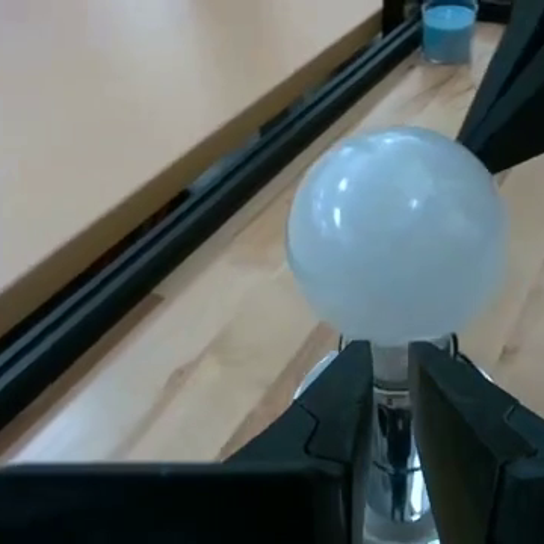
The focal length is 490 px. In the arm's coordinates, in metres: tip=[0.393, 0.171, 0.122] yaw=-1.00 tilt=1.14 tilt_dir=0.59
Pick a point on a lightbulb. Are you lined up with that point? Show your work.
Lightbulb: at (396, 219)
Where the gripper would land if lowered straight down: (390, 361)
Offset right in the image ≈ 0.002 m
Offset up in the image ≈ 0.016 m
Image right, in the arm's axes = (cos(yaw), sin(yaw)) = (cos(-1.00), sin(-1.00)) = (0.540, -0.841)
Image up, in the arm's axes = (-sin(yaw), cos(yaw)) = (0.841, 0.540)
Move = offset right × image right + offset up × image up = 0.002 × (0.540, -0.841) + 0.016 × (0.841, 0.540) = (0.015, 0.007) m
Target = tip + move = (0.393, 0.171) + (0.015, 0.007) = (0.408, 0.178) m
Distance to move = √(0.015² + 0.007²) = 0.017 m
Lined up (within 0.02 m)? 0.017 < 0.02, so yes
